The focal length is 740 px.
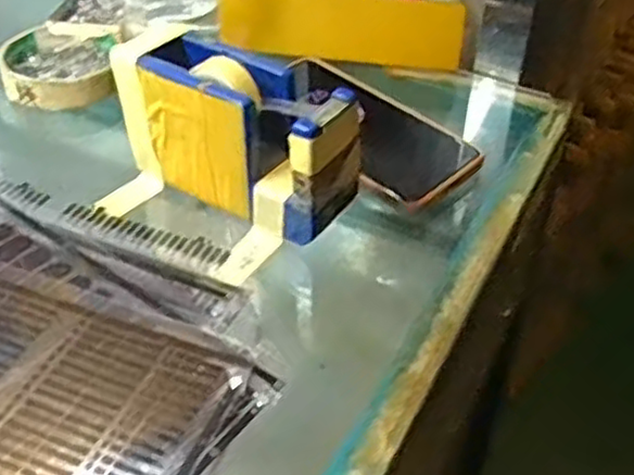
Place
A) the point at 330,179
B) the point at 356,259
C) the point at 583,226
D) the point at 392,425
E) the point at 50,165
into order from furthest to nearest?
the point at 583,226 > the point at 50,165 > the point at 356,259 > the point at 330,179 > the point at 392,425

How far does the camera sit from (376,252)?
67.3cm

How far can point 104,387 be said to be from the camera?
0.35 m

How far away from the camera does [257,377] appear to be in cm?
34.7

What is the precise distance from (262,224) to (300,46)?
0.21 m

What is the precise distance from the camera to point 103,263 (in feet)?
1.33

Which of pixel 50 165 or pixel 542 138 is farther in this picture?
pixel 50 165

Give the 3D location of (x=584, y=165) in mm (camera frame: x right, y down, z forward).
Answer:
(368, -98, 999)

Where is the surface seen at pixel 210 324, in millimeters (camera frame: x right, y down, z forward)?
(-52, 42, 371)

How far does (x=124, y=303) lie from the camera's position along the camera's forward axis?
38.3 centimetres

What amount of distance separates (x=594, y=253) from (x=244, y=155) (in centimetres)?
79.0

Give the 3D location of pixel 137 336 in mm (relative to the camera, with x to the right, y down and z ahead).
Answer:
(-86, 47, 368)

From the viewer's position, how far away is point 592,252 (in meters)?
1.05

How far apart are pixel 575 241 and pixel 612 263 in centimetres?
8.8

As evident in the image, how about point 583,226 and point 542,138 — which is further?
point 583,226

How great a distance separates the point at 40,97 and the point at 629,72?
3.045 ft

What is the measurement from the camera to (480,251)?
418mm

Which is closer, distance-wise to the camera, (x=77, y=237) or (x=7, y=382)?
(x=7, y=382)

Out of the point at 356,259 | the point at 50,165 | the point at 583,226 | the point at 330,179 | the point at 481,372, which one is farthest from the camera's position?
the point at 481,372

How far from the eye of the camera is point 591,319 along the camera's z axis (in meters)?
1.14

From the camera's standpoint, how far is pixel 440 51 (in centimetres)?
55.3

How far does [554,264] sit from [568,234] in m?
0.07

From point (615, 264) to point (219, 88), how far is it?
0.85 meters
